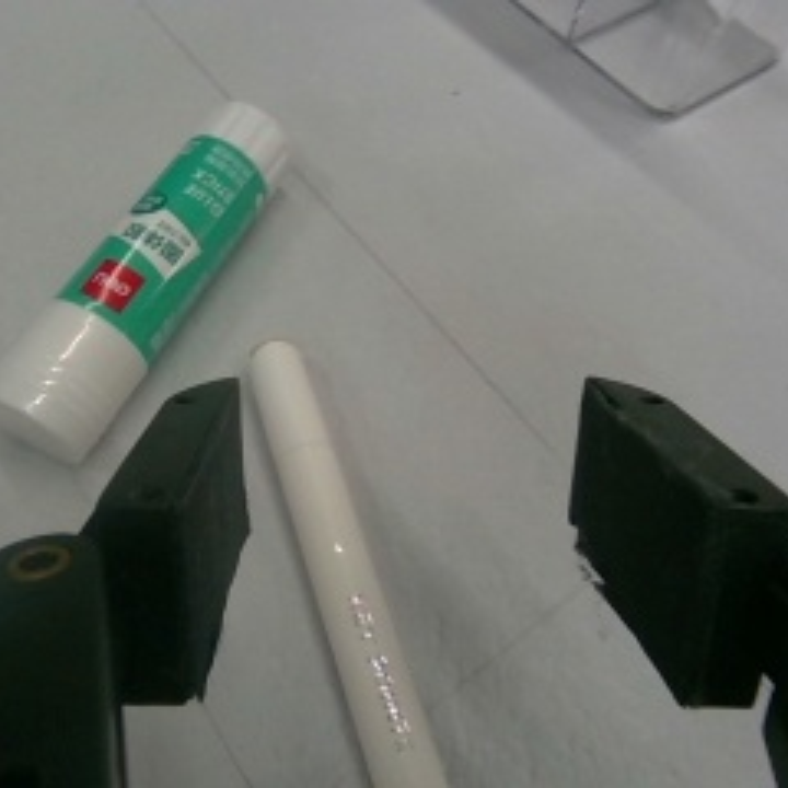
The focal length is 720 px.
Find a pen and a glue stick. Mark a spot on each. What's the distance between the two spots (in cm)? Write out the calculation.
Pen: at (343, 556), depth ≈ 13.9 cm
Glue stick: at (146, 274), depth ≈ 15.5 cm
Offset in the image plane ≈ 7.2 cm
Depth offset = 15.5 - 13.9 = 1.6 cm
Straight-line distance = √(offset in the image plane² + depth offset²) = √(7.2² + 1.6²) = 7.4 cm
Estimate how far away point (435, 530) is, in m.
0.154
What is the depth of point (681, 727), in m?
0.137
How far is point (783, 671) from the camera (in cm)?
6.7
